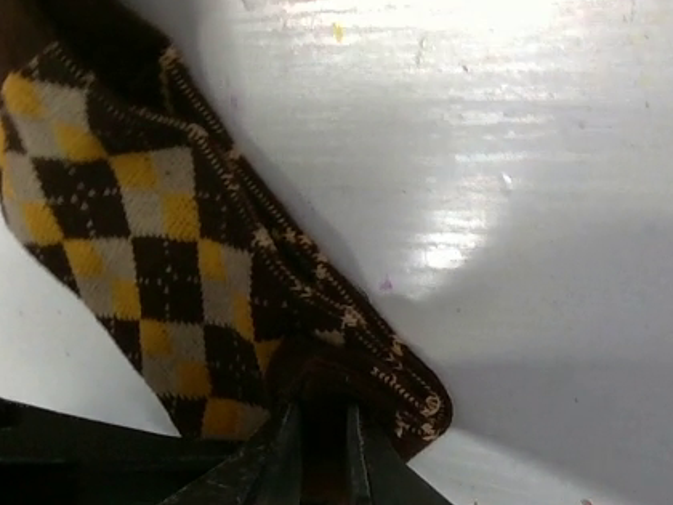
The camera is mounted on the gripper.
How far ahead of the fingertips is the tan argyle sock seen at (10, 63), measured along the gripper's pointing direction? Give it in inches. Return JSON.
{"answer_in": 2.6}
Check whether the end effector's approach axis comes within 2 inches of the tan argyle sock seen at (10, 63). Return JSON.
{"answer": false}
